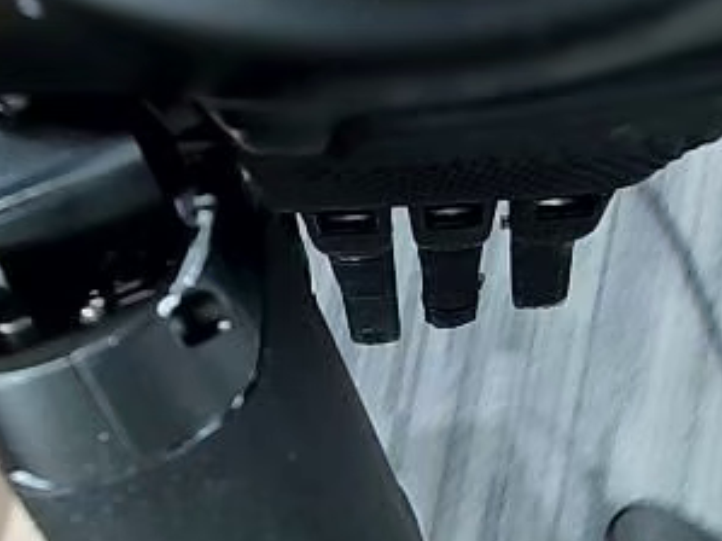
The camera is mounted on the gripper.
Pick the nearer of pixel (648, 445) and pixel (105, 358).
pixel (105, 358)

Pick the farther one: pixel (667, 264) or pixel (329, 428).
pixel (667, 264)

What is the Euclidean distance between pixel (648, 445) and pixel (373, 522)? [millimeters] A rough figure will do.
about 539mm

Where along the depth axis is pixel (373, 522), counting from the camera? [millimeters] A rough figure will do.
about 81mm

